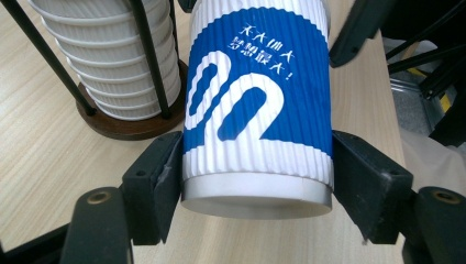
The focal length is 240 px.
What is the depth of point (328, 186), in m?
0.072
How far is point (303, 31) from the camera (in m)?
0.077
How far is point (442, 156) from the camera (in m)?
0.258
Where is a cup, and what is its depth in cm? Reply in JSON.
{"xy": [257, 165], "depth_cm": 6.5}
